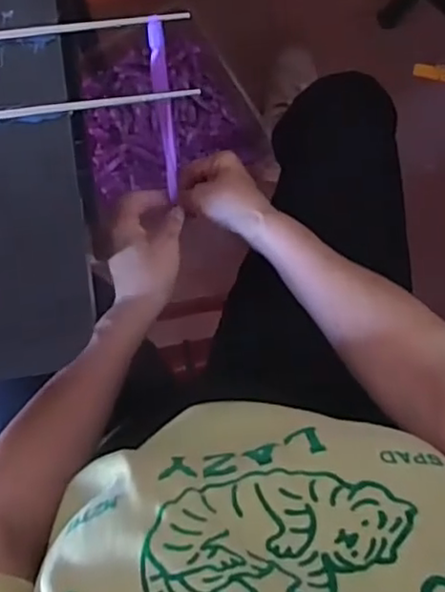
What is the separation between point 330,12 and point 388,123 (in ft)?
2.06

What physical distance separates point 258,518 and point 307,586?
0.04 metres

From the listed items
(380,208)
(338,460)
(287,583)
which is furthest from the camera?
(380,208)

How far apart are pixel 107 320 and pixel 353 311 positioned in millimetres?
202

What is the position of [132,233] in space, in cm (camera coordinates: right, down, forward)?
(-8.3, -5.9, 57.4)

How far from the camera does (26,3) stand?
35.6 centimetres

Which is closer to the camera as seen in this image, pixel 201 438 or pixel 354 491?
pixel 354 491

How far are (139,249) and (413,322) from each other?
0.24 meters

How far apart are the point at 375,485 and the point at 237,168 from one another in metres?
0.35

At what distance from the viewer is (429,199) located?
2.961ft

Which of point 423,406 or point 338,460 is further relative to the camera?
point 423,406

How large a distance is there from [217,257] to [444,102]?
1.360 feet

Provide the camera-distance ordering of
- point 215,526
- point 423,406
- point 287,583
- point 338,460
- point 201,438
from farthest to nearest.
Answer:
point 423,406
point 201,438
point 338,460
point 215,526
point 287,583

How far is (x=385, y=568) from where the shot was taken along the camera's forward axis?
289mm

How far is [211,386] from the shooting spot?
618 millimetres

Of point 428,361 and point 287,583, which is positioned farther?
point 428,361

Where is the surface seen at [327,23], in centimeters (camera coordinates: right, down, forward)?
(20.6, -53.5, 118.4)

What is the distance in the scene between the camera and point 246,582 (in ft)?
0.93

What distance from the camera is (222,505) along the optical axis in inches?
13.13

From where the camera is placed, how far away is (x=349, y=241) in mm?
663

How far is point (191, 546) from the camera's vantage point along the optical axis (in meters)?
0.31

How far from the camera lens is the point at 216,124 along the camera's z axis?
1.01m

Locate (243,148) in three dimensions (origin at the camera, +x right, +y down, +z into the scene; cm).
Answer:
(3.5, -25.0, 104.0)
